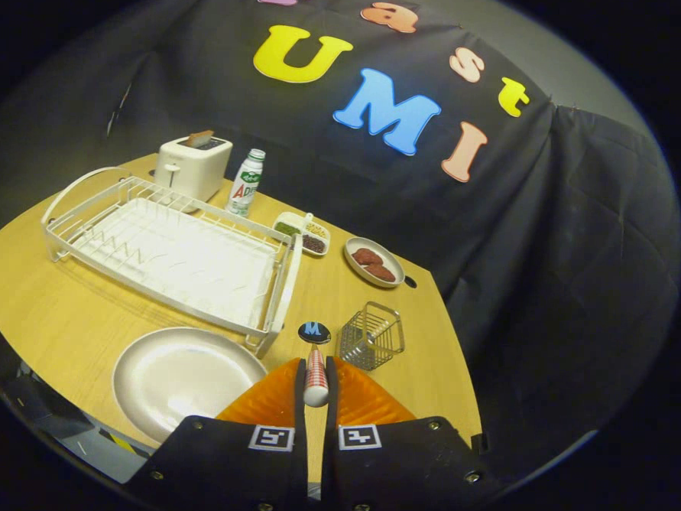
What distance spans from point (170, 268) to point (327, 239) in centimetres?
43.3

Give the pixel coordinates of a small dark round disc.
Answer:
(315, 332)

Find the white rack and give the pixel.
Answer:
(169, 256)

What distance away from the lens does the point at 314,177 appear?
851mm

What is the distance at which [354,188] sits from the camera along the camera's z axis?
889 millimetres

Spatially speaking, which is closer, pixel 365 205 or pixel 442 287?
pixel 365 205

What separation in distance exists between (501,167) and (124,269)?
1.29m

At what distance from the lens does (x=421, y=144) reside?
80.2 cm

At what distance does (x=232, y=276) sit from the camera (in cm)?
42.0

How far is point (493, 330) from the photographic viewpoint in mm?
905

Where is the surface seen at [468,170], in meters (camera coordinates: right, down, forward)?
(0.524, -0.397, 0.869)

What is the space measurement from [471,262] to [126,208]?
1.29 meters

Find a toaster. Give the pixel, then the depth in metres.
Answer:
[192, 167], 0.403 metres

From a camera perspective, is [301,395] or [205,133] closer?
[301,395]

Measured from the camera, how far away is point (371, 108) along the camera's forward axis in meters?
0.71

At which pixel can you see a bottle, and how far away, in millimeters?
(245, 183), 481 millimeters

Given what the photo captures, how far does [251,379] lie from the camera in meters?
0.27

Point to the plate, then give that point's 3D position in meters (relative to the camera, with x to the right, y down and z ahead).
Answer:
[185,377], at (-0.188, 0.173, 0.229)

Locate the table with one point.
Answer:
[55,314]

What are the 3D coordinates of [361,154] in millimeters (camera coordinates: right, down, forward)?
(78, -408, 813)

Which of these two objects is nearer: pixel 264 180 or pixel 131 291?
pixel 131 291

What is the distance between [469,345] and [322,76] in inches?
53.49

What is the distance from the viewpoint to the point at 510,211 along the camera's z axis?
3.128ft
